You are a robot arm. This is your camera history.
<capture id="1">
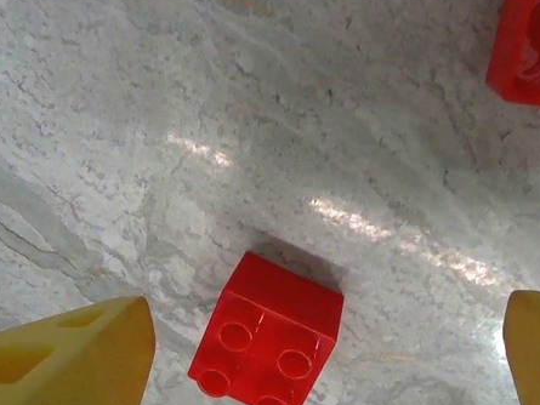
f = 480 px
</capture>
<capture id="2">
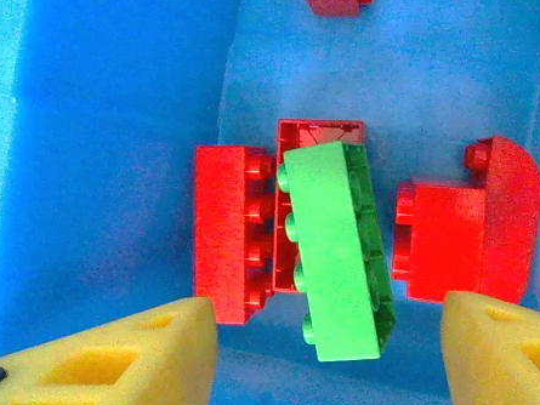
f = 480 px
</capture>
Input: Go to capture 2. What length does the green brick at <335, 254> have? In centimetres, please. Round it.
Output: 6 centimeters
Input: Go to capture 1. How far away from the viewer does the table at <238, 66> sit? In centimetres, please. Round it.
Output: 12 centimeters
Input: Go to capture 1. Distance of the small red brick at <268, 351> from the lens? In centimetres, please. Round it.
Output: 12 centimeters
